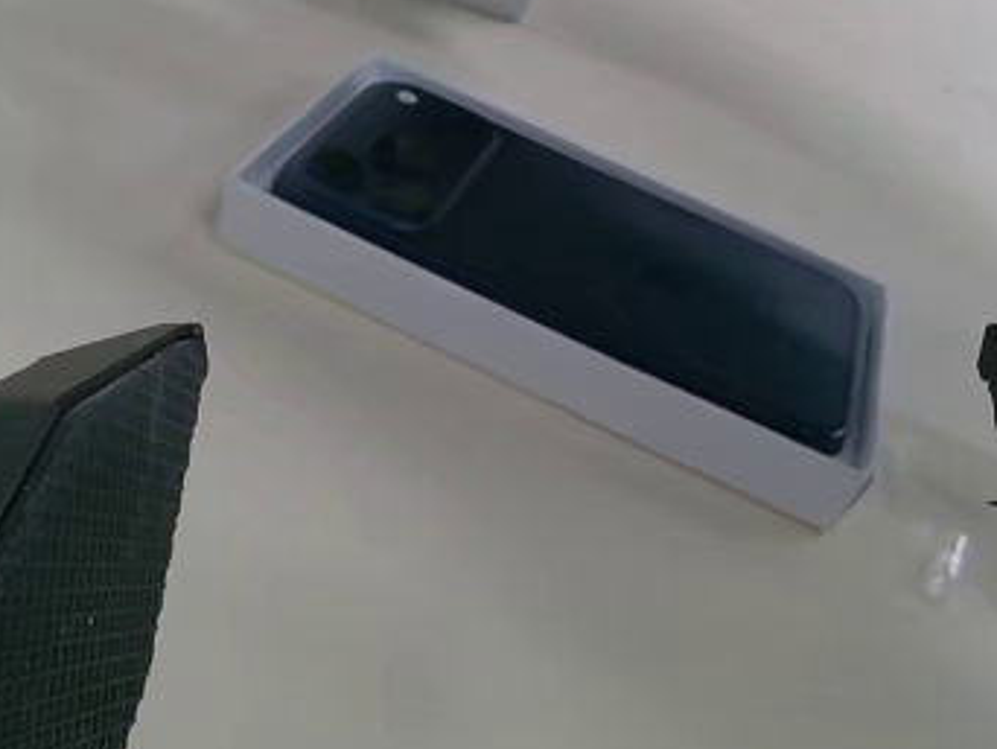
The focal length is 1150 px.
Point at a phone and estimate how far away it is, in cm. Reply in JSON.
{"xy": [514, 220], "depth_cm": 30.2}
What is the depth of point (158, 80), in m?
0.317
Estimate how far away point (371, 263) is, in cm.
27.0
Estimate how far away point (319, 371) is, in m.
0.252
